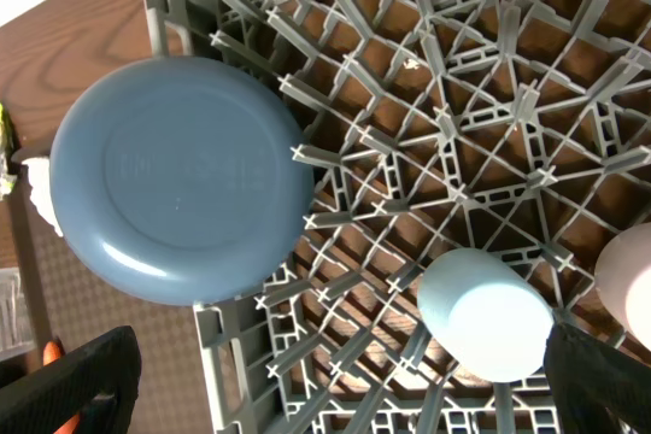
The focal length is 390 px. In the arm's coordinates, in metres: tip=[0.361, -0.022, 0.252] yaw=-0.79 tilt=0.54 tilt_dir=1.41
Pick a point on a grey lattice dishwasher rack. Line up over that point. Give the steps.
Grey lattice dishwasher rack: pixel (514, 136)
Where the gripper would land: (437, 267)
Error right in the image ≈ 0.052 m
Error up in the image ≈ 0.099 m
Image right, in the arm's axes = (cos(yaw), sin(yaw)) = (cos(-0.79), sin(-0.79)) = (0.704, -0.710)
Image up, in the arm's axes = (-sin(yaw), cos(yaw)) = (0.710, 0.704)
Move = error right × image right + error up × image up = 0.052 × (0.704, -0.710) + 0.099 × (0.710, 0.704) = (0.107, 0.033) m
Goal = tip + move = (0.361, -0.022) + (0.107, 0.033) = (0.468, 0.011) m
Length of the move = √(0.107² + 0.033²) = 0.112 m
Already lined up (within 0.02 m)? 0.112 ≥ 0.02, so no
